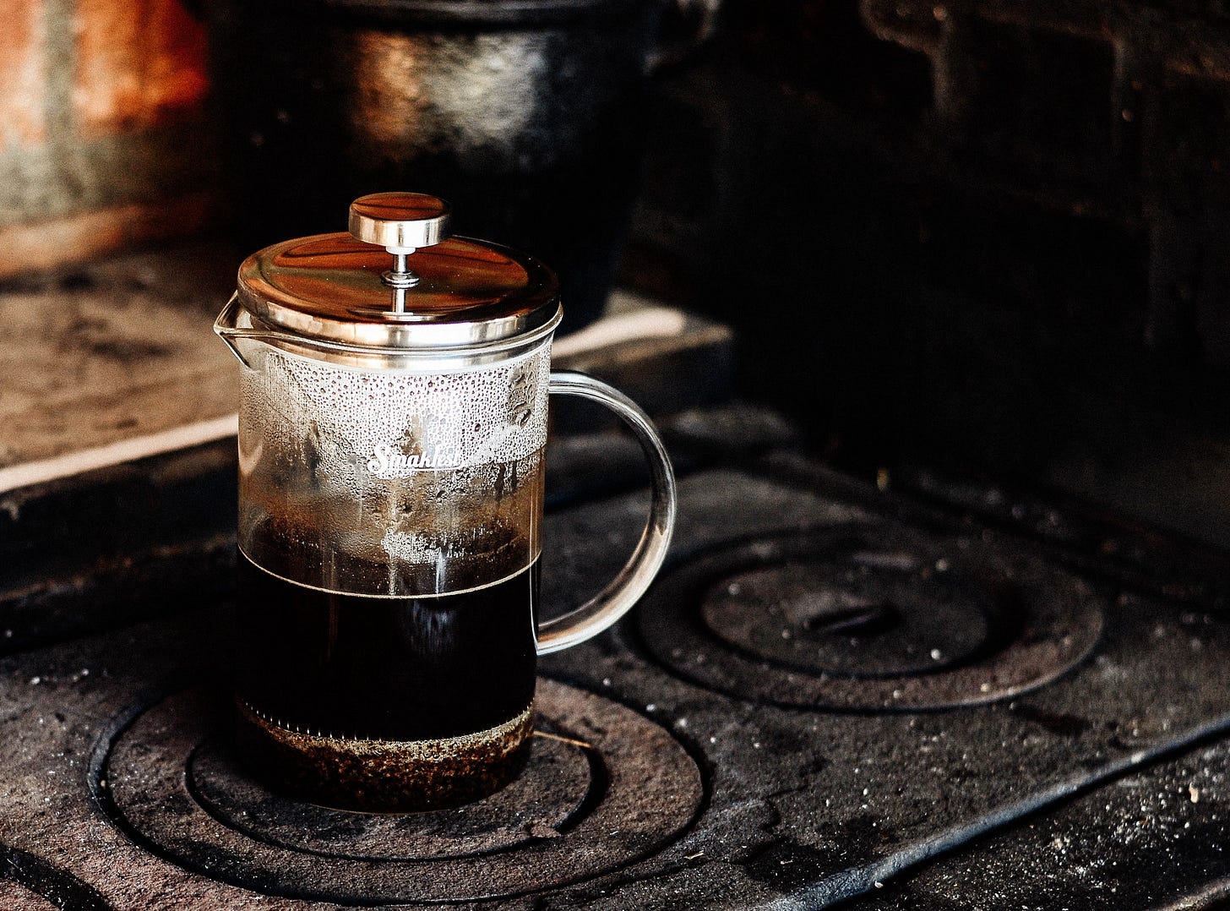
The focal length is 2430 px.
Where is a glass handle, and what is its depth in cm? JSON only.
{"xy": [650, 534], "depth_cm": 79.6}
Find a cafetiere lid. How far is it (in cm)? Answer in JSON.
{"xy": [399, 282], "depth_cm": 71.4}
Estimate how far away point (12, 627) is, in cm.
88.6
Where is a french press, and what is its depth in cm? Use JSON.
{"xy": [401, 509], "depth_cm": 73.0}
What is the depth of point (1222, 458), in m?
1.000
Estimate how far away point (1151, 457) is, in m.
1.030
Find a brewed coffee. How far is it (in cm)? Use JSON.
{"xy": [385, 657], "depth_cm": 74.1}
